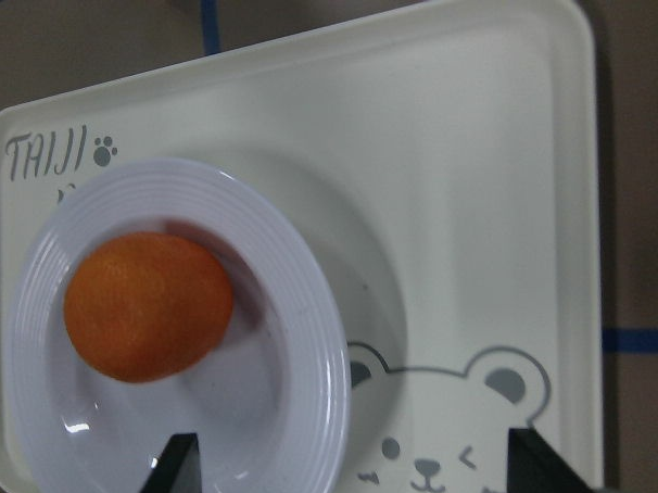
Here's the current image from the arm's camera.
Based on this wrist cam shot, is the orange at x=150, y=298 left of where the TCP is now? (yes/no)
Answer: yes
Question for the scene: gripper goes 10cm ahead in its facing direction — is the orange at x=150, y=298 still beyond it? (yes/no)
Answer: no
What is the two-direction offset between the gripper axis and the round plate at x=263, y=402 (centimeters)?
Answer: 3.8 to the left, 2.4 down
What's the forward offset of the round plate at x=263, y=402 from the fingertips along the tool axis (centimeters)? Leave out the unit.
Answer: 10.0
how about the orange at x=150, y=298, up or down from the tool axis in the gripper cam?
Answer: up
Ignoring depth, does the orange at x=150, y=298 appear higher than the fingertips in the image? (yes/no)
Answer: yes
